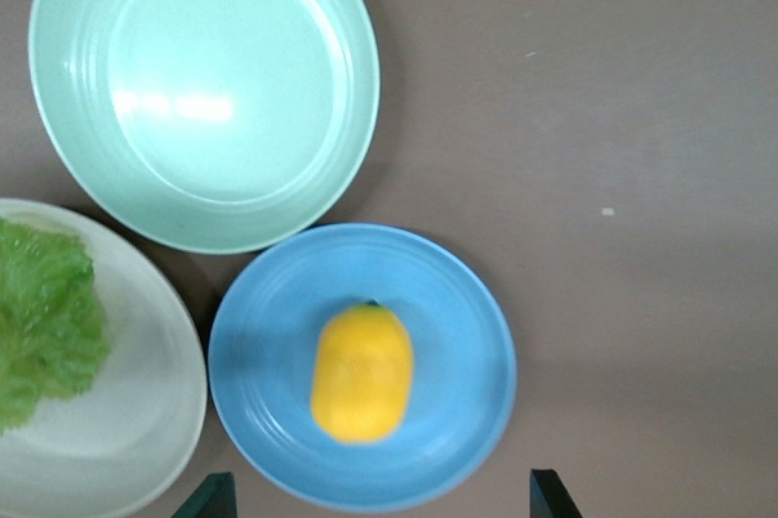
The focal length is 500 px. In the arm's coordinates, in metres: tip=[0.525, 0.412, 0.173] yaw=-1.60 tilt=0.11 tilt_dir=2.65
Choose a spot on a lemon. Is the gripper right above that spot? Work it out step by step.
Lemon: pixel (363, 374)
Going straight down, the gripper lands at: (406, 352)
Error right in the image ≈ -0.024 m
Error up in the image ≈ -0.009 m
Image right, in the arm's axes = (cos(yaw), sin(yaw)) = (cos(-1.60), sin(-1.60)) = (-0.029, -1.000)
Image up, in the arm's axes = (-sin(yaw), cos(yaw)) = (1.000, -0.029)
Move = error right · image right + error up · image up = -0.024 · (-0.029, -1.000) + (-0.009) · (1.000, -0.029) = (-0.008, 0.024) m
Target = tip + move = (0.525, 0.412) + (-0.008, 0.024) = (0.517, 0.436) m
Length of the move = √((-0.008)² + 0.024²) = 0.025 m
Lined up (within 0.02 m)? 0.025 ≥ 0.02, so no
